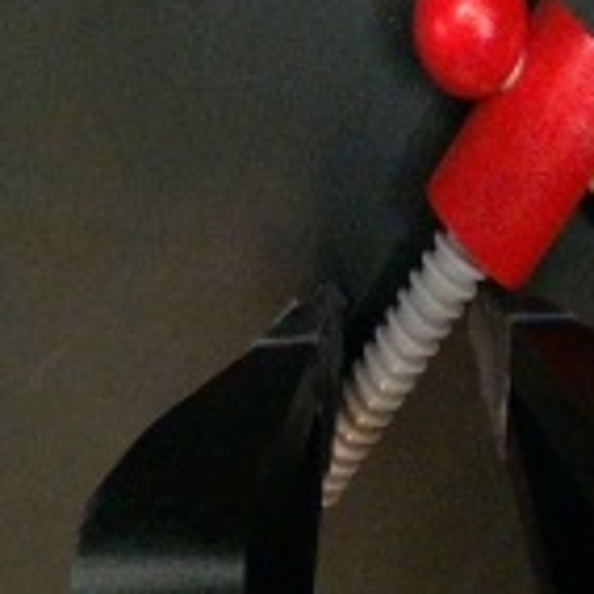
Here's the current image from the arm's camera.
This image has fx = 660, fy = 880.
The distance from the camera to pixel (x=520, y=211) is 10.3 centimeters.
The real-world distance between the red spinning screw at (x=520, y=156) and pixel (x=391, y=43) is approximately 3.0 centimeters.
Of the red spinning screw at (x=520, y=156) and pixel (x=512, y=550), the one sitting further away is pixel (x=512, y=550).
The camera sees pixel (x=395, y=462) at a depth of 14.3 centimeters.
